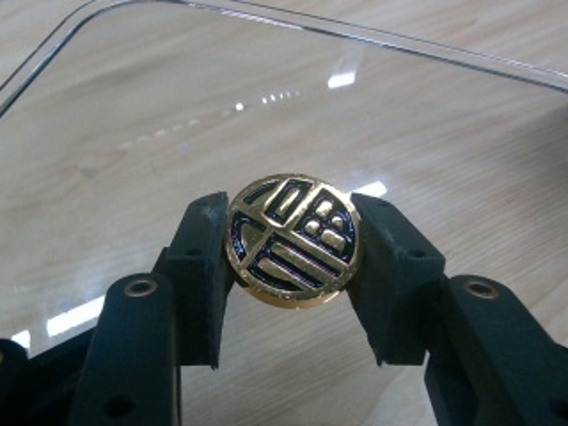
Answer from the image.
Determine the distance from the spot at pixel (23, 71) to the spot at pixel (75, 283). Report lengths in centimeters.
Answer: 16.1 cm.
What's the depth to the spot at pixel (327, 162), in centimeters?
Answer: 20.0 cm.
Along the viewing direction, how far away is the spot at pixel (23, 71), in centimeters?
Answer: 23.2 cm.
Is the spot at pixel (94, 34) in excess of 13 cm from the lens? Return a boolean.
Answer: True
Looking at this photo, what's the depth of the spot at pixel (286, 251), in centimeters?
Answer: 9.0 cm.
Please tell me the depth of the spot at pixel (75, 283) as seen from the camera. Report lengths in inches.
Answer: 6.2 in.
